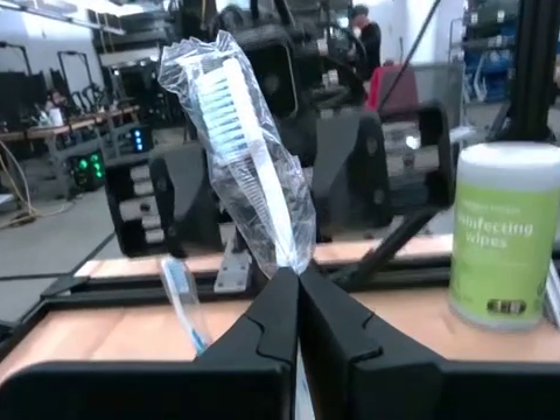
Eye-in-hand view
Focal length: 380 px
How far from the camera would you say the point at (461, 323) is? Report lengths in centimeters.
Looks like 49.6 cm.
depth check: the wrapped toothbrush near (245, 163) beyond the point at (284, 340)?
Yes
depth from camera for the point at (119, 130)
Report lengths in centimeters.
560.8 cm.
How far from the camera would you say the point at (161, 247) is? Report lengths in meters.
It's roughly 0.212 m from the lens.
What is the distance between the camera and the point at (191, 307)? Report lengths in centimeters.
That's 31.6 cm.
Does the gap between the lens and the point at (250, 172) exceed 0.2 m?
No
